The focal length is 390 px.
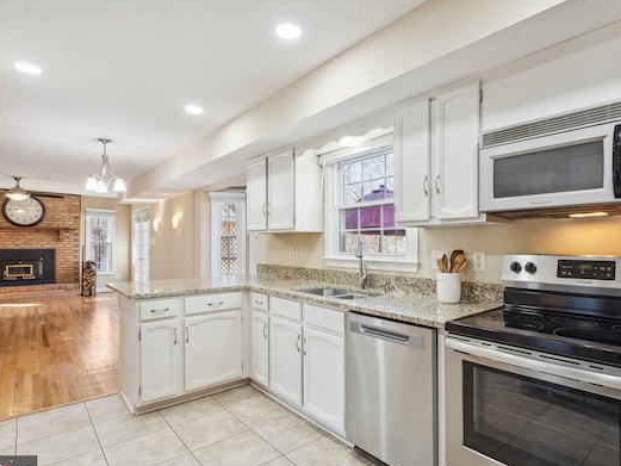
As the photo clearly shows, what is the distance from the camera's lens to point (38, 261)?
30.8 feet

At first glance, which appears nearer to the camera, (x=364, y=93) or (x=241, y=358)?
(x=364, y=93)

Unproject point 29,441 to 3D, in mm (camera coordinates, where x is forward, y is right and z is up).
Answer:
(2595, -1753, -1305)

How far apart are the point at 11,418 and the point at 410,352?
9.41 ft

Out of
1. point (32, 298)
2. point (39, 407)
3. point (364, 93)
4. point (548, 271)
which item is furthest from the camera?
point (32, 298)

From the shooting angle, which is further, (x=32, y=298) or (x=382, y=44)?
(x=32, y=298)

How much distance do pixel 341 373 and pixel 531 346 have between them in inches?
48.8

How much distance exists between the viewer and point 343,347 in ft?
7.75

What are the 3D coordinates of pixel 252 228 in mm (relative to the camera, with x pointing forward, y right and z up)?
(3979, -578, 49)

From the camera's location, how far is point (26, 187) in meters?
8.89

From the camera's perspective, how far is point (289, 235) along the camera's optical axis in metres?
4.06

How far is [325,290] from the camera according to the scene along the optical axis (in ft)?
10.6

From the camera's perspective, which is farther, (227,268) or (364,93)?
(227,268)

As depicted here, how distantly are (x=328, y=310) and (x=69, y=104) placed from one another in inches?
112

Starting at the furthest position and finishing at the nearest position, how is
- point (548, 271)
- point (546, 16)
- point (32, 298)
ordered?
point (32, 298), point (548, 271), point (546, 16)

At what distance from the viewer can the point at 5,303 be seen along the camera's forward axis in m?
8.46

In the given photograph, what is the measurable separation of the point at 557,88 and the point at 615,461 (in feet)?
4.82

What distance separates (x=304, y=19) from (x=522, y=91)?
1.18 metres

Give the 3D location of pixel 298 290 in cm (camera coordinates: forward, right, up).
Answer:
(305, -9, -44)

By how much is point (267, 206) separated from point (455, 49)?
2340mm

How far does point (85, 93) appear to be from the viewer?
3218 millimetres

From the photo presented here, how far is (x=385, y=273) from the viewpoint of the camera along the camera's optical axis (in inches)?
114

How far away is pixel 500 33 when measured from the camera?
1613 mm
